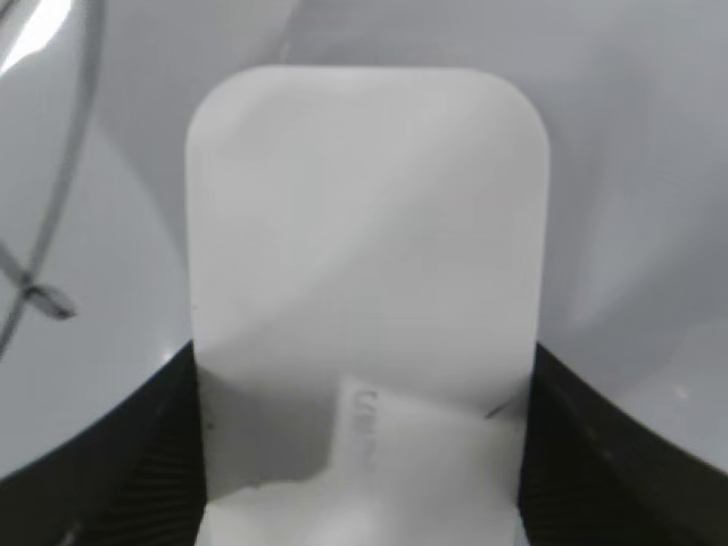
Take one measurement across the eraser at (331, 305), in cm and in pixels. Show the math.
Physical size: about 5.9 cm
Opposite edges: (191, 305), (538, 305)
Size in pixels = 538 - 191 = 347 px
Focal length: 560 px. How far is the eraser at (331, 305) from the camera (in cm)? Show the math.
Depth = focal length * physical size / size in pixels = 560 * 5.9 / 347 = 9.5 cm
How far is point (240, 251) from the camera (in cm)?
9.3
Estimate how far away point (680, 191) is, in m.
0.122
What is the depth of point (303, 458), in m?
0.101
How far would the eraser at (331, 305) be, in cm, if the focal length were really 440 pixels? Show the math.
Depth = focal length * physical size / size in pixels = 440 * 5.9 / 347 = 7.5 cm
